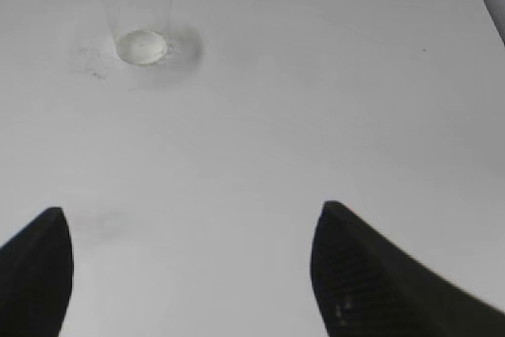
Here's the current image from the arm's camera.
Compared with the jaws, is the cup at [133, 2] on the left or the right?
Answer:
left
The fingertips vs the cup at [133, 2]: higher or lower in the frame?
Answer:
lower
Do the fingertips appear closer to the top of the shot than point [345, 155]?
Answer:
no
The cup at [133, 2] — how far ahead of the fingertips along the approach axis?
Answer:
32.7cm
